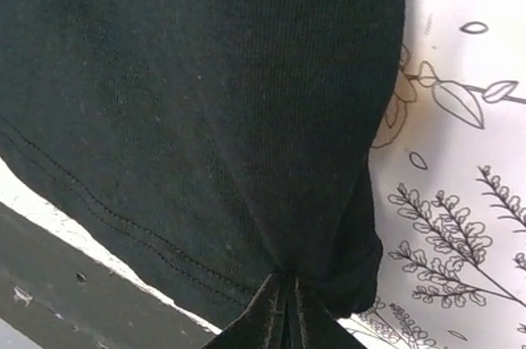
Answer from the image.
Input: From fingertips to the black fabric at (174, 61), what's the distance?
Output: 2.7 inches
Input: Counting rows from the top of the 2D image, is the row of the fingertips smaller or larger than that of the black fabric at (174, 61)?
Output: larger
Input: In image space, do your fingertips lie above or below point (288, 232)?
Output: below
